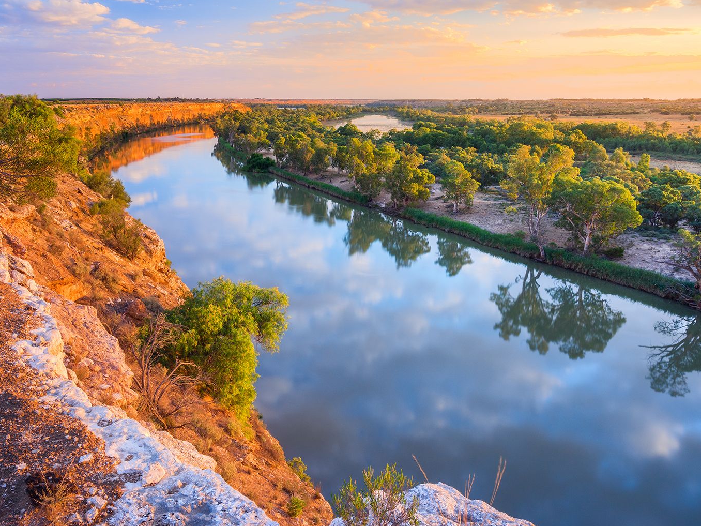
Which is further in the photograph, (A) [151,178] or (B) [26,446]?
(A) [151,178]

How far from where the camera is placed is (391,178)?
42.4 meters

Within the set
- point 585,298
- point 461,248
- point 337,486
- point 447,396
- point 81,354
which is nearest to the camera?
point 81,354

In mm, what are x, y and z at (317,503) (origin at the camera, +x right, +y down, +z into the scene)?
(-794, 5294, 10993)

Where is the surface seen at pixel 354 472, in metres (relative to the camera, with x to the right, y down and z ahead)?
(0.03, 5.45, 13.10)

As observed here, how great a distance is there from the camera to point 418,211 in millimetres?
41596

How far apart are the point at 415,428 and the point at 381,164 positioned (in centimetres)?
3152

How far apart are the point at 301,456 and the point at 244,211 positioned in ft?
101

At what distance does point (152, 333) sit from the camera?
40.0 feet

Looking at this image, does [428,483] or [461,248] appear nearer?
[428,483]

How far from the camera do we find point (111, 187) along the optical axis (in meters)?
32.4

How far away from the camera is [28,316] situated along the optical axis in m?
9.43

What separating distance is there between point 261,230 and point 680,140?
64433mm

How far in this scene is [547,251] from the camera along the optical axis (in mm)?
31274

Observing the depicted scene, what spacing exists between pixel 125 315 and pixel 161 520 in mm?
10035

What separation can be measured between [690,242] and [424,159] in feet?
123

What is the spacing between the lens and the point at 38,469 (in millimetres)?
5964

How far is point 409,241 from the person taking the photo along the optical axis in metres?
36.6

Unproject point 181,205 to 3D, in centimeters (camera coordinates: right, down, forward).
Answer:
(-1457, -487, 4167)

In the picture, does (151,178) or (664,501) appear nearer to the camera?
(664,501)

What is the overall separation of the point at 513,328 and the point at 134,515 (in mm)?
20077

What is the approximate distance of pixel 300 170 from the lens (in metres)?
58.3

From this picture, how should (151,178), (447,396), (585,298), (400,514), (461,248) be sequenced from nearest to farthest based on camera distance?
(400,514)
(447,396)
(585,298)
(461,248)
(151,178)
